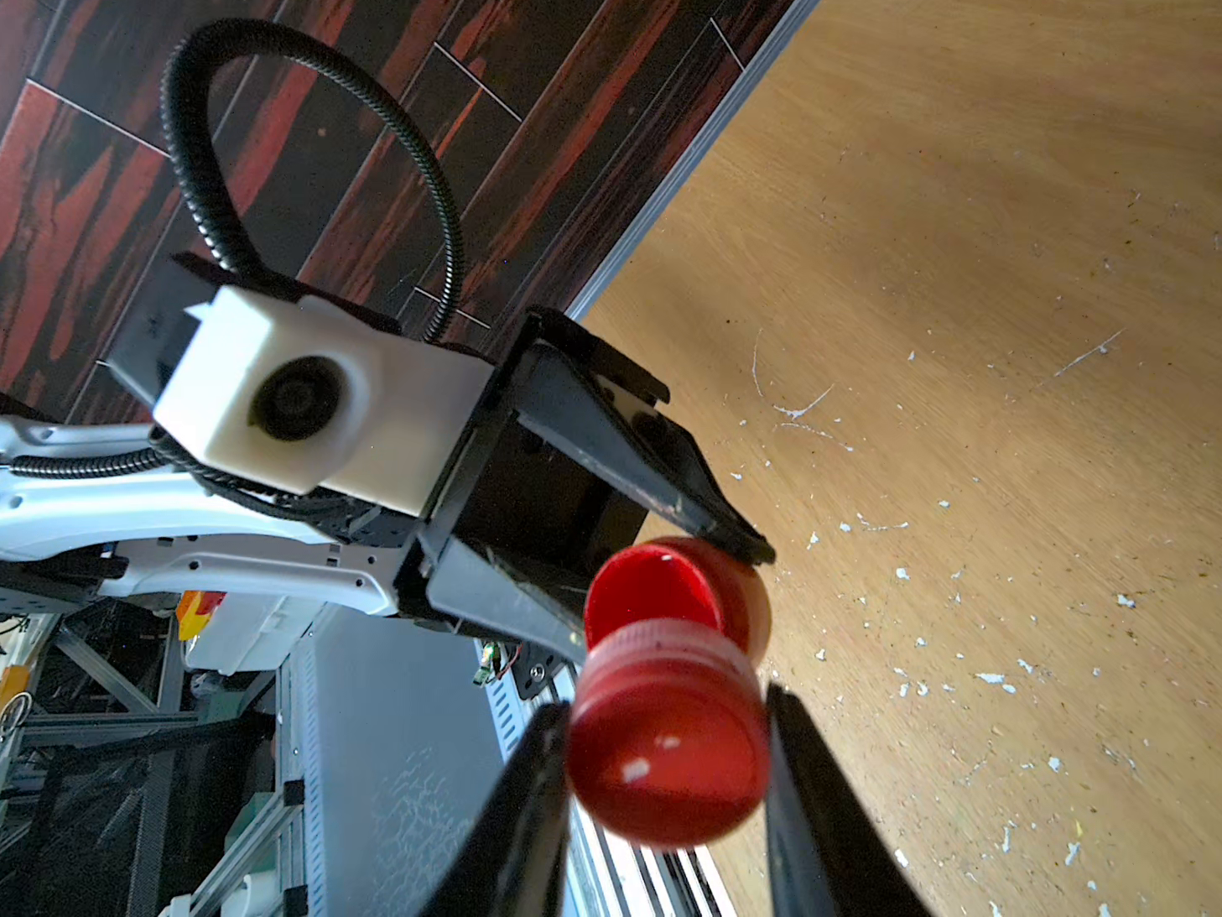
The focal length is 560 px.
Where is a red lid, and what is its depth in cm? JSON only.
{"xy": [669, 722], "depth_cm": 8.1}
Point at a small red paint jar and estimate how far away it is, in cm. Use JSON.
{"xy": [669, 562], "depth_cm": 11.9}
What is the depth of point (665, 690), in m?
0.081
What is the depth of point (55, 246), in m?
0.533
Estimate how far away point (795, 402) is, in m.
0.474
